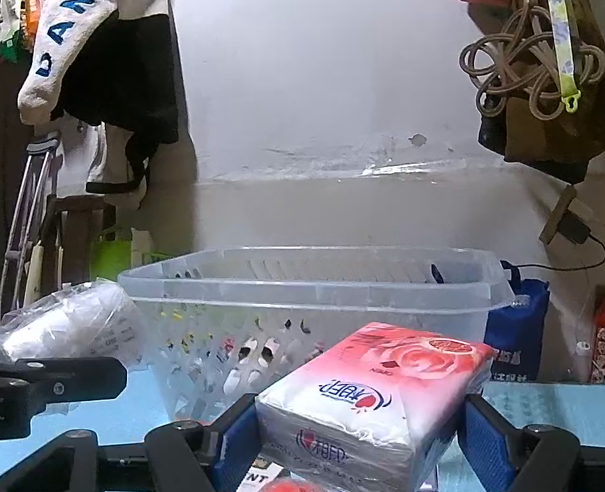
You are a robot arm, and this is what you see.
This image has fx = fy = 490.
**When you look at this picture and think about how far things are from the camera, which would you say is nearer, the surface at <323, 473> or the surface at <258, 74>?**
The surface at <323, 473>.

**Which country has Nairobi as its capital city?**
Kenya

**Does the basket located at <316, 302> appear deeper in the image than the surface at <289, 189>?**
No.

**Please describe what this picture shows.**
A gripper holds a pink and white packet in front of a clear plastic basket on a light blue surface, with various items hanging on the wall behind.

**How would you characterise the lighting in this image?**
Dim and uneven indoor lighting

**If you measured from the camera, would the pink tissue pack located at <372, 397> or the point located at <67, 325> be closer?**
The pink tissue pack.

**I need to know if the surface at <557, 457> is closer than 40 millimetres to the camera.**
No.

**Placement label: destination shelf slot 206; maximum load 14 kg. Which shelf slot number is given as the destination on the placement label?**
Slot 206

